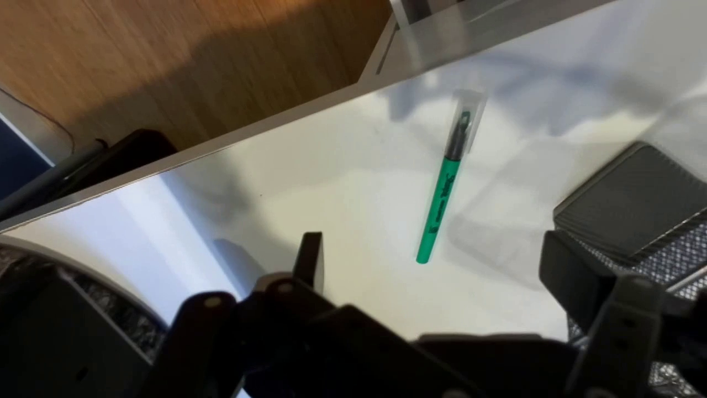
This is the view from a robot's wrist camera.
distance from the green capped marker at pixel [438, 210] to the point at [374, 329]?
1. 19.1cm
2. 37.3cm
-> 1
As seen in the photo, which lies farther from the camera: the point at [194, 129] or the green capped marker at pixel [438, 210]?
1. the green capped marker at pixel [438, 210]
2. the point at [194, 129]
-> 2
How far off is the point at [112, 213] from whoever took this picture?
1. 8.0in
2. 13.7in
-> 2
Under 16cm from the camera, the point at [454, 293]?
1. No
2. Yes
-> 1
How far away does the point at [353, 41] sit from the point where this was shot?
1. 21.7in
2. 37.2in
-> 2
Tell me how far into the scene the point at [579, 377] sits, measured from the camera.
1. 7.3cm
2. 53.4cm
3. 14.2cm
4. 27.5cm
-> 1
